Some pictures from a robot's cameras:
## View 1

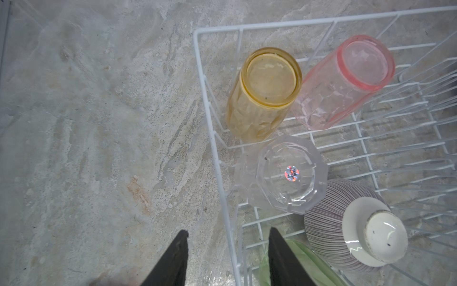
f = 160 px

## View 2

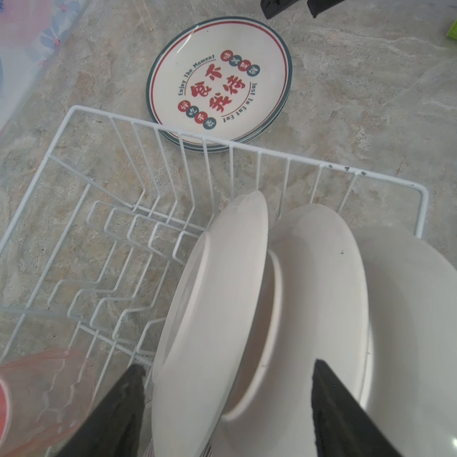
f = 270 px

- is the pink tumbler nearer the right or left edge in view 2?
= left
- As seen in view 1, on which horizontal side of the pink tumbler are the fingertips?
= left
